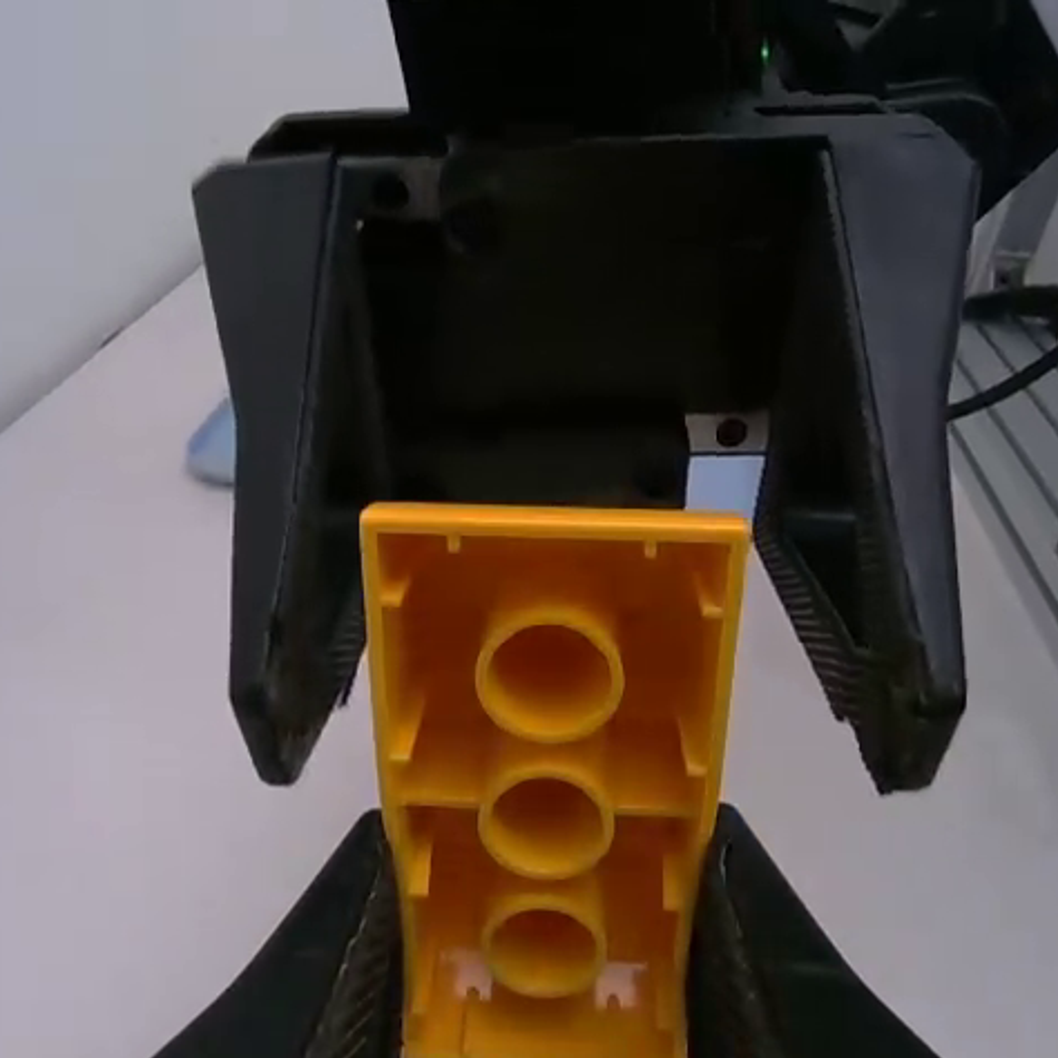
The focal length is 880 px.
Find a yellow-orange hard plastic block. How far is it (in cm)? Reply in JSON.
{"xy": [554, 646], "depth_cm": 8.4}
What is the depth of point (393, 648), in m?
0.08
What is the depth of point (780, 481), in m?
0.13
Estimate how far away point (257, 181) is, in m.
0.11
